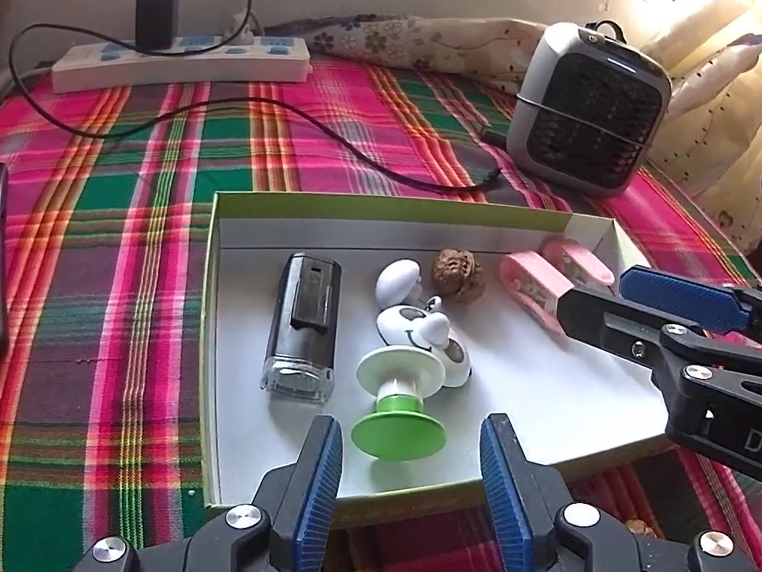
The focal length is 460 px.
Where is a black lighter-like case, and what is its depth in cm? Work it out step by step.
Location: (301, 336)
Opposite edges: (273, 322), (335, 332)
Apparent span = √((335 − 273)² + (332 − 322)²) = 63 px
Physical span ≈ 2.5 cm
Depth = focal length × physical span / apparent span = 460 × 2.5 / 63 = 18.3 cm
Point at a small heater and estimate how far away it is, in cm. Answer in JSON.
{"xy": [589, 107], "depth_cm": 31.5}
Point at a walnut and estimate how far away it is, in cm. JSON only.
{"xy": [458, 272], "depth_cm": 22.0}
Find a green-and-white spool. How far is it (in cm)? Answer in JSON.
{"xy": [397, 408], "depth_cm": 15.6}
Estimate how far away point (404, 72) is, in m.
0.48
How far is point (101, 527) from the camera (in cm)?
12.2
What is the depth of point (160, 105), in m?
0.32
